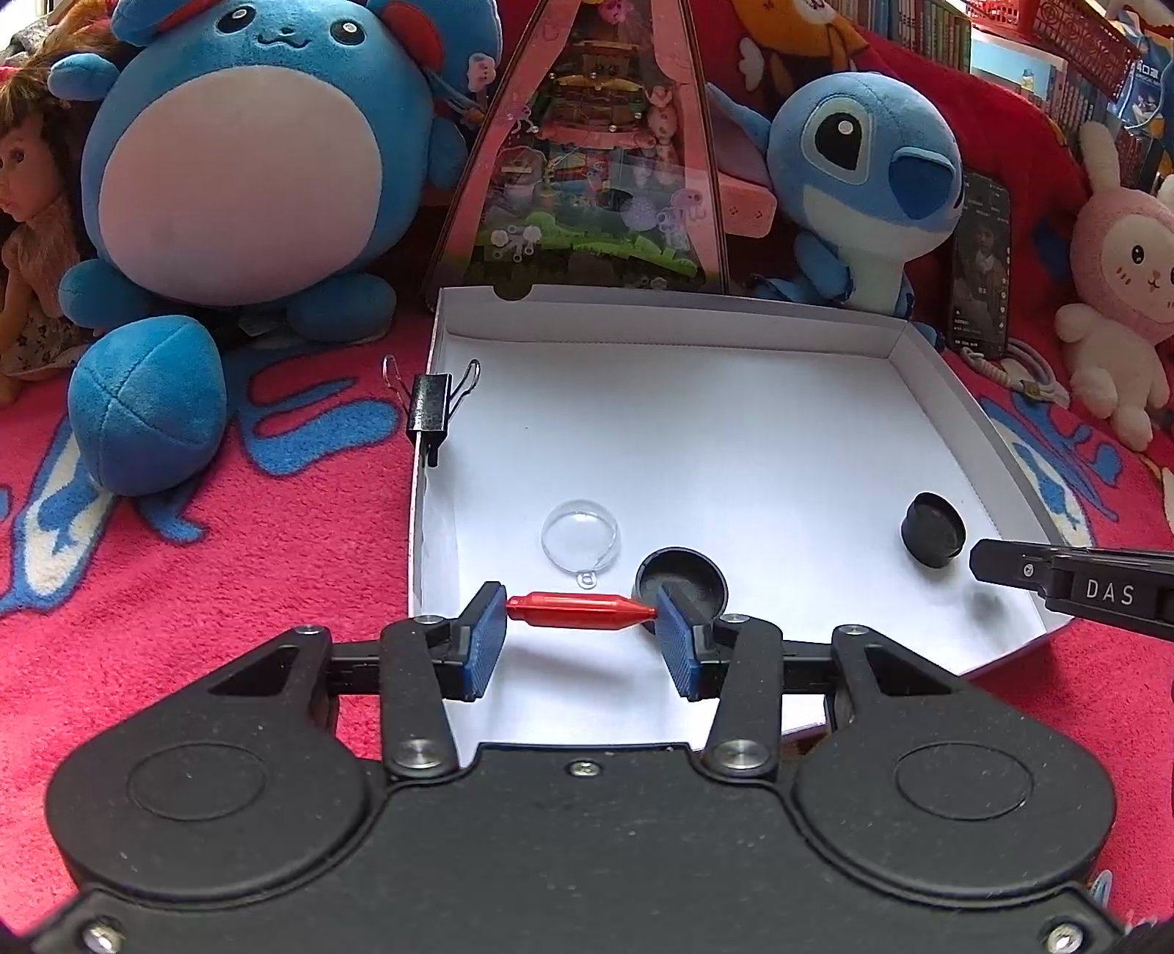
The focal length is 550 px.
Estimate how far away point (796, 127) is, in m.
0.258
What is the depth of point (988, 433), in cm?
25.5
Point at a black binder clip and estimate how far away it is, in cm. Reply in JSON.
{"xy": [430, 405], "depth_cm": 20.1}
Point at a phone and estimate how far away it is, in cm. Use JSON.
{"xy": [980, 289], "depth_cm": 36.7}
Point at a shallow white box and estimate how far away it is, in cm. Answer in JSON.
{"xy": [772, 439], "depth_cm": 26.4}
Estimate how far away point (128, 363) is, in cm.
15.8
